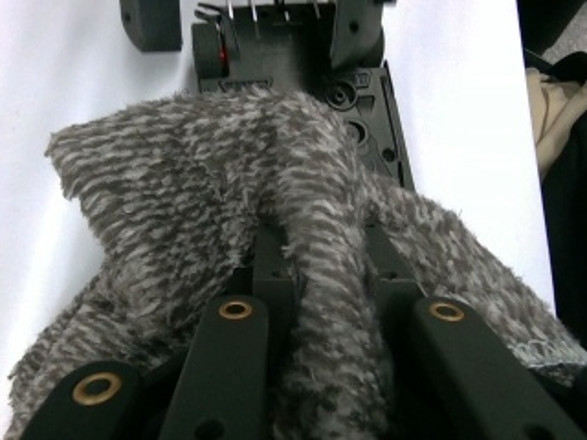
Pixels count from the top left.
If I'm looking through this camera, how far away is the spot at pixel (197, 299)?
Around 8.6 centimeters.

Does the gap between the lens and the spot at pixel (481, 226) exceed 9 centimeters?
Yes.

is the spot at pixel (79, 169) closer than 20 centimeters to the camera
Yes.

